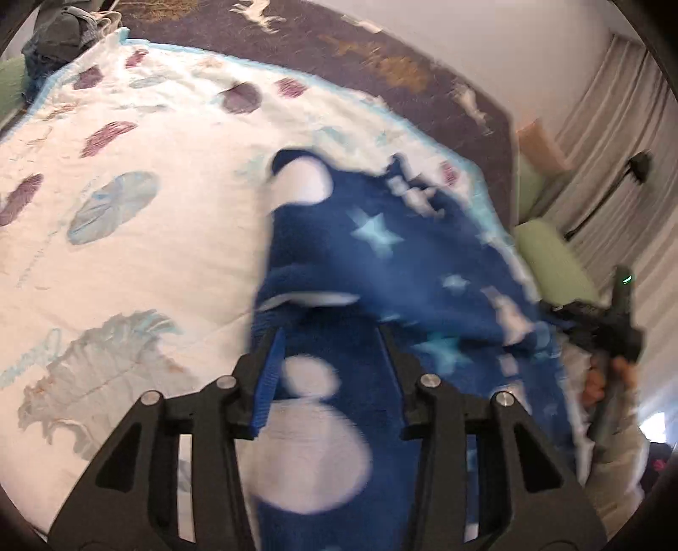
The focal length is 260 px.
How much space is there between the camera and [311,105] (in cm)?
58.7

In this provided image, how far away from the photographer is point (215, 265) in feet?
0.58

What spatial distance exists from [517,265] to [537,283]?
27.9cm

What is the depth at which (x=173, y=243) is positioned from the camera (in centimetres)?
17.7

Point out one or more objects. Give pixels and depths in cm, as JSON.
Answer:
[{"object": "white quilt", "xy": [126, 254], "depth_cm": 15.8}]

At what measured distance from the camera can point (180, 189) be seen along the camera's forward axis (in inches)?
8.70

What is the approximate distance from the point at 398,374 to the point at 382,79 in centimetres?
96.5

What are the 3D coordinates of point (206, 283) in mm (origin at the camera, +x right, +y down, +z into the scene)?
(-84, 8, 164)

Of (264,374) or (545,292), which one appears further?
(545,292)

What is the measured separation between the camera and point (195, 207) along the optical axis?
0.21 metres

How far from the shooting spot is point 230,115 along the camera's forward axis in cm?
49.7

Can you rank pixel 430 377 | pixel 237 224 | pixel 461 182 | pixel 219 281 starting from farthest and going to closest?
pixel 461 182
pixel 237 224
pixel 219 281
pixel 430 377

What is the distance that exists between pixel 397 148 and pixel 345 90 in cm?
24.9

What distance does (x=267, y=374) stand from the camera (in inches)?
3.57

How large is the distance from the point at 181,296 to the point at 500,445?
0.18 meters

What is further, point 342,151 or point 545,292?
point 545,292

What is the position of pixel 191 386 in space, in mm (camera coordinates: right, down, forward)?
(-76, 63, 118)

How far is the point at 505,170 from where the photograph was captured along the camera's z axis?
0.90 metres
